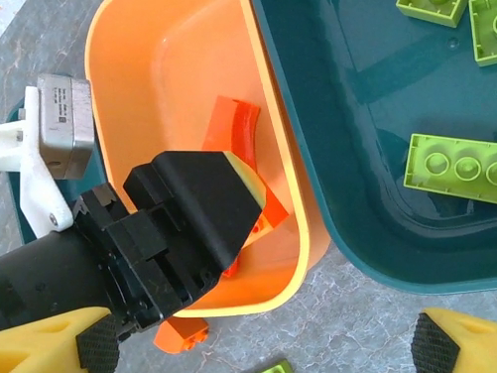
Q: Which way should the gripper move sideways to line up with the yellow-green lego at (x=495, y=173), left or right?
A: right
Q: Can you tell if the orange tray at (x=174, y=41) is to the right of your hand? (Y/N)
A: N
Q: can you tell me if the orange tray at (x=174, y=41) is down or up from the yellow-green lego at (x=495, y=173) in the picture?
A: up
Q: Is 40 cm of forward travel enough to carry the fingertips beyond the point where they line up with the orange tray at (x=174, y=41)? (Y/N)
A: Y
